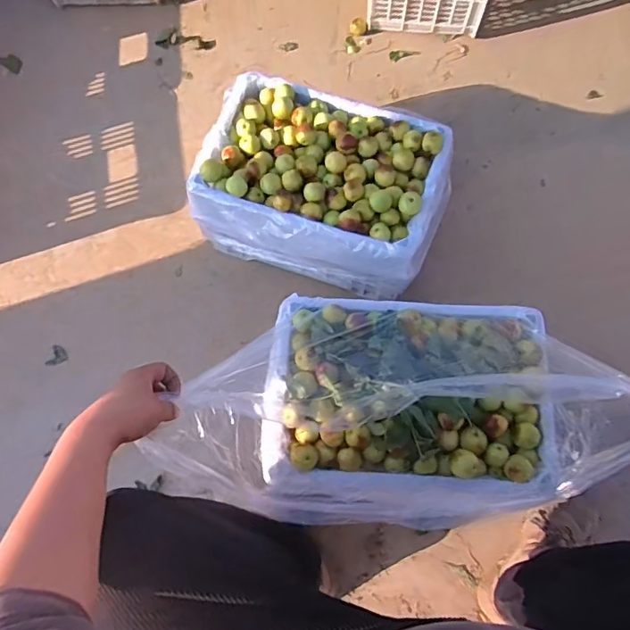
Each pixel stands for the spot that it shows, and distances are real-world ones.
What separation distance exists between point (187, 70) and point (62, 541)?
1086 mm

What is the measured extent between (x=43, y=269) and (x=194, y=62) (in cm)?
59.3

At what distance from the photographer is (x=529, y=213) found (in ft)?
4.41

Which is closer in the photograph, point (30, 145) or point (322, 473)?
point (322, 473)

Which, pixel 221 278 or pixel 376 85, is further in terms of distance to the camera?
pixel 376 85

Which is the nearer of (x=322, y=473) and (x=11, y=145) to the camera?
(x=322, y=473)

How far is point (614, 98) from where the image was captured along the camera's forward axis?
1.09m

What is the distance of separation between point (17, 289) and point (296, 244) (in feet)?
2.02

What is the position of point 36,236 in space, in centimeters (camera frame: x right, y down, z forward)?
(-59.7, -16.9, 108.9)

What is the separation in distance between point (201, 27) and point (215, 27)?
3.4 cm

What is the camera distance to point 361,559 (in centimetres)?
87.5

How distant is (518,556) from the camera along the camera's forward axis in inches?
31.79

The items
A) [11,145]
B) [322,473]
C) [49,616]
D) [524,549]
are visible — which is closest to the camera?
[49,616]

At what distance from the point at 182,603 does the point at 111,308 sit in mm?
707

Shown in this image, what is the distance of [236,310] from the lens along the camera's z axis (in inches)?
41.08

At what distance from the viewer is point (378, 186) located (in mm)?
867

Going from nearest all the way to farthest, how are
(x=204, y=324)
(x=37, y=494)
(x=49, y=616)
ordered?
(x=49, y=616)
(x=37, y=494)
(x=204, y=324)

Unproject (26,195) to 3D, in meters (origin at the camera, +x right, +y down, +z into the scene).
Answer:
(-0.628, -0.259, 1.106)

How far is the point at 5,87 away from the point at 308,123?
0.79 metres

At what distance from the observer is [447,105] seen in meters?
1.17

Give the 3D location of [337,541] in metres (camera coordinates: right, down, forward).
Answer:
(0.039, 0.392, 0.881)

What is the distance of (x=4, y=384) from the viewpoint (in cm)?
98.0

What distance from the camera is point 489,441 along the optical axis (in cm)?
74.0
